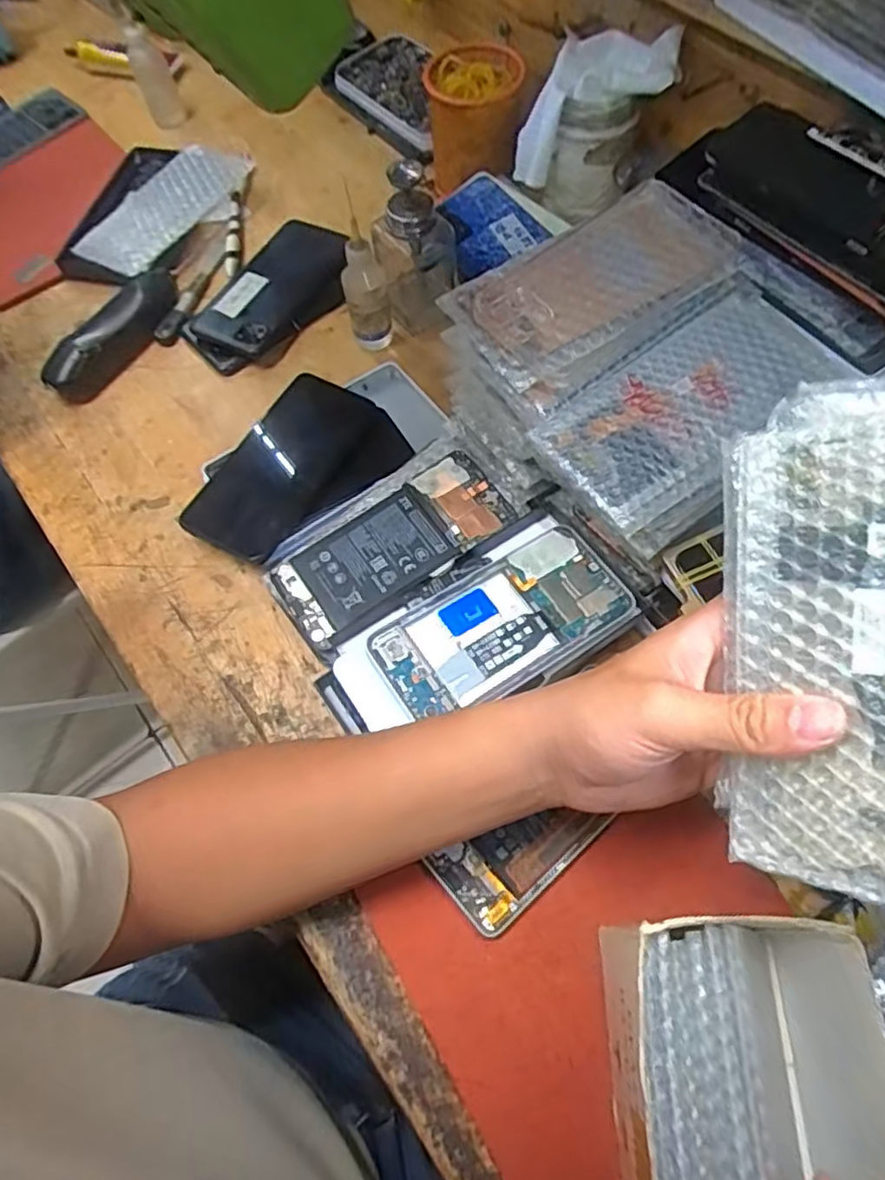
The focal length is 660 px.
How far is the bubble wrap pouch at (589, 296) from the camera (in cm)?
42.2
